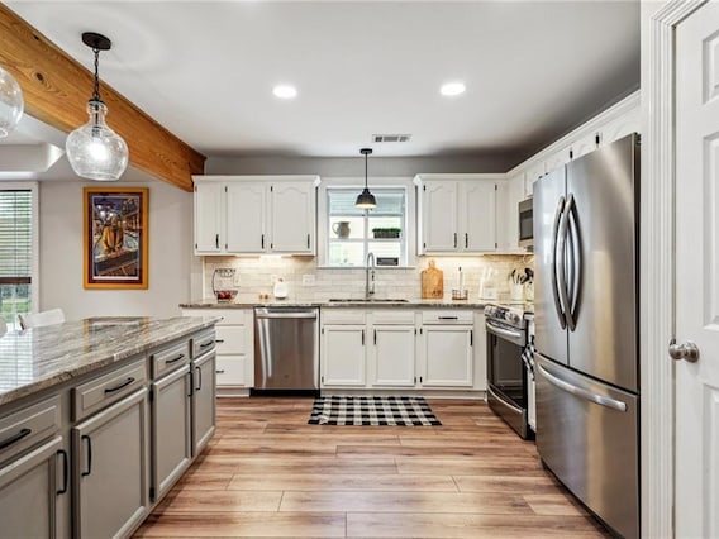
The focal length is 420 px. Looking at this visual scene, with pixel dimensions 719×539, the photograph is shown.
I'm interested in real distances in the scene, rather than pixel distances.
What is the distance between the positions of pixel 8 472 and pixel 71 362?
1.39 feet

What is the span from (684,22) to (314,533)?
2554 millimetres

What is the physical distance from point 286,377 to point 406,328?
1.30 m

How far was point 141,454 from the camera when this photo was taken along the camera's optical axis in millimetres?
1857

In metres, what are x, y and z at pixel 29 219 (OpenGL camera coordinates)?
(-3.93, 0.60, -4.81)

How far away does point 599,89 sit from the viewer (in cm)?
303

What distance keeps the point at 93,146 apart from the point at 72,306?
11.4 feet

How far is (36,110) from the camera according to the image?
87.3 inches

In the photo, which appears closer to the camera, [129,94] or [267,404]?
[129,94]

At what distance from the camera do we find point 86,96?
8.54 ft

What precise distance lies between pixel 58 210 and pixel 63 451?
14.7 ft

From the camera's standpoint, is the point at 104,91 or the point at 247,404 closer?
the point at 104,91

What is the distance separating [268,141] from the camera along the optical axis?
13.5ft

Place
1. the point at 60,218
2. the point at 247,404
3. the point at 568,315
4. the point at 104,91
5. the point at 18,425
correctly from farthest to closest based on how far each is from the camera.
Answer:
the point at 60,218
the point at 247,404
the point at 104,91
the point at 568,315
the point at 18,425

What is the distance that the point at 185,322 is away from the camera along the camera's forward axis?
266 centimetres

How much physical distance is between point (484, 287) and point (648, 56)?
3.18 metres

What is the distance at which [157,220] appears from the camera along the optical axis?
479cm

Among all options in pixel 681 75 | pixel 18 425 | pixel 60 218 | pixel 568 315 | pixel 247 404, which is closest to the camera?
pixel 18 425

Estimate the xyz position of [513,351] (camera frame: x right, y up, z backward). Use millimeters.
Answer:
(1197, -638, -3315)

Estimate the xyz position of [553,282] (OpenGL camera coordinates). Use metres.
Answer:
(1.07, -0.07, -2.35)

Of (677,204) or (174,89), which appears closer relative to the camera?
(677,204)

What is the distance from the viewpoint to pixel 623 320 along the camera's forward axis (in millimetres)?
1842

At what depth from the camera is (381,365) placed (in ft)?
13.7
